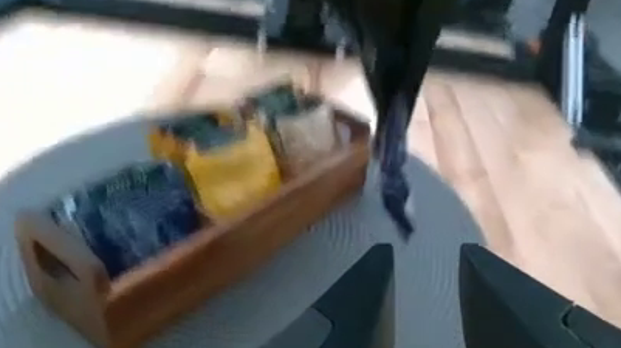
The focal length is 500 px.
- Would the wooden tray at (120, 310) appear on the right or left if this photo were shown mirrored? Format: JSON
- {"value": "right"}
- Nudging the dark sachet at (133, 214) sideways with fingers on its left side in the camera's view: toward the gripper or away from the gripper? Format: JSON
- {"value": "toward the gripper"}
